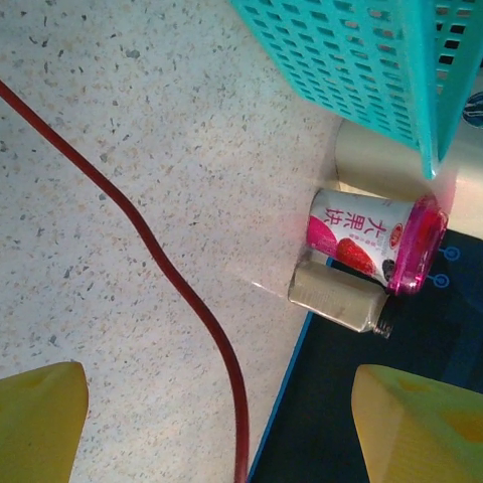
[INFO] hand lateral shift for the teal basket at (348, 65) (inches): 2.3 right
[INFO] the pink-lidded cup lateral side relative to the gripper: right
[INFO] the pink-lidded cup along-axis offset from the gripper tips (inches): 9.5
[INFO] the teal basket depth (inches): 7.1
[INFO] Cam view up-or-down from the tool axis for the teal basket: up
